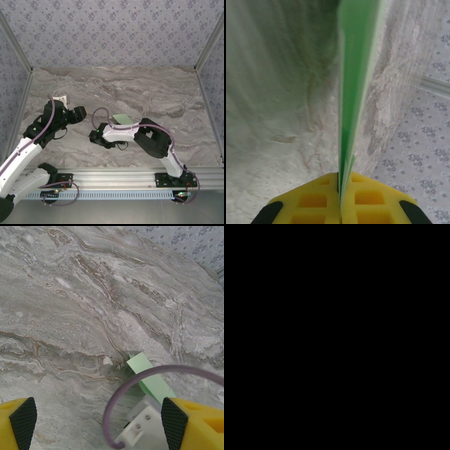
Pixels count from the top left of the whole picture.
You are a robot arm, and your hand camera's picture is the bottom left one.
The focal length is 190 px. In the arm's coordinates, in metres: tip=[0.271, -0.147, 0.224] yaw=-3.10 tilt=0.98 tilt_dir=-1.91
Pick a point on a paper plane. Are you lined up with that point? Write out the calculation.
Paper plane: at (151, 378)
Where the gripper would land if lowered vertically: (27, 417)
Error right in the picture ~ 0.195 m
Error up in the picture ~ 0.067 m
Picture right, in the arm's axes = (cos(yaw), sin(yaw)) = (cos(-3.10), sin(-3.10)) = (-0.999, -0.042)
Picture up, in the arm's axes = (-sin(yaw), cos(yaw)) = (0.042, -0.999)
Move = error right * picture right + error up * picture up = 0.195 * (-0.999, -0.042) + 0.067 * (0.042, -0.999) = (-0.192, -0.075) m
Goal = tip + move = (0.271, -0.147) + (-0.192, -0.075) = (0.079, -0.222) m
Distance to move = sqrt((-0.192)**2 + (-0.075)**2) = 0.206 m
Lined up (within 0.02 m)? 0.206 >= 0.02, so no
